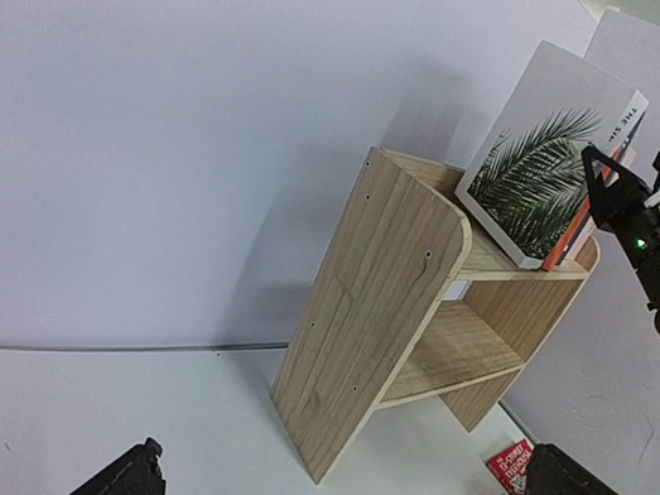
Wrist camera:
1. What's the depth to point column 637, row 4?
83 centimeters
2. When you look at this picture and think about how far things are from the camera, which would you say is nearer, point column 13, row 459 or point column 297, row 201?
point column 13, row 459
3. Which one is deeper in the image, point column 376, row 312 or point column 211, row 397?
point column 211, row 397
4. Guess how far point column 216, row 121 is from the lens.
59 centimeters
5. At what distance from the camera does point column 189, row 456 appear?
58 centimeters
